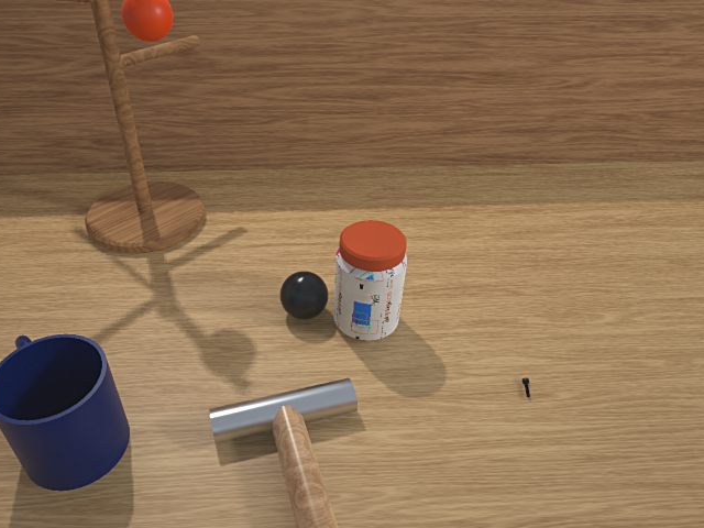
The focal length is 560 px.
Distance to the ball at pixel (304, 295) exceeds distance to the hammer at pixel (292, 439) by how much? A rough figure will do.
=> Close to 99mm.
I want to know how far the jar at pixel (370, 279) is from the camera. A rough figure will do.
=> About 452mm from the camera.
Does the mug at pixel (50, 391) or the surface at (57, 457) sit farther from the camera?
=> It's the mug at pixel (50, 391).
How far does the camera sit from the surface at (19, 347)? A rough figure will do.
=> It's 388mm away.
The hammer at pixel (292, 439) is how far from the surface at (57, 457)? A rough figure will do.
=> It's about 155mm.
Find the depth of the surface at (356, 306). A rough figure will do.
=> About 473mm from the camera.
